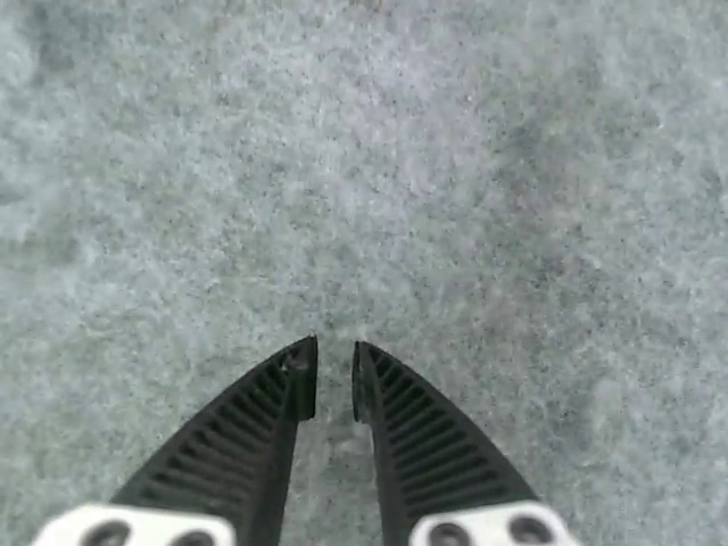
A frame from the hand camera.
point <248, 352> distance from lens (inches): 5.2
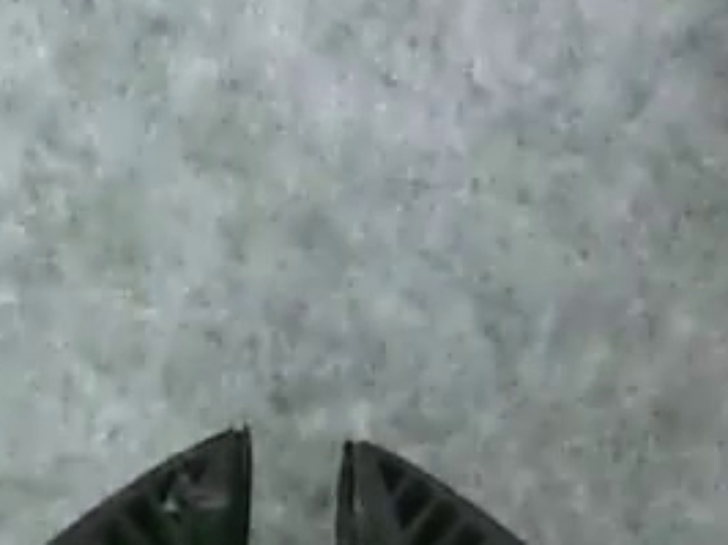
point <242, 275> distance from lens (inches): 5.4
